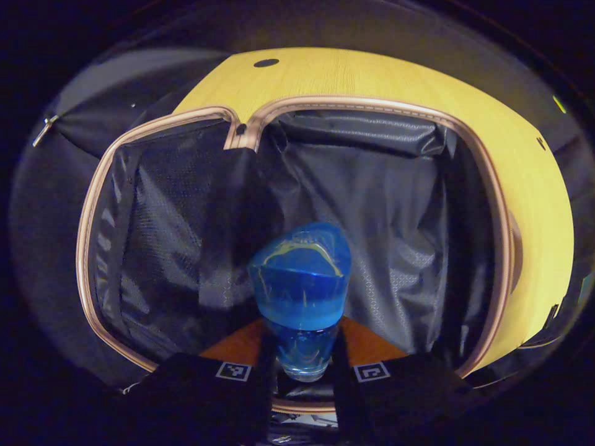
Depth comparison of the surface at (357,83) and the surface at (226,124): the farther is the surface at (357,83).
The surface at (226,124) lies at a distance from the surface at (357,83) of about 267 mm.
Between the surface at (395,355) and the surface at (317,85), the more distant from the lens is the surface at (317,85).
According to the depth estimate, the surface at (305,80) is 272 mm from the camera.
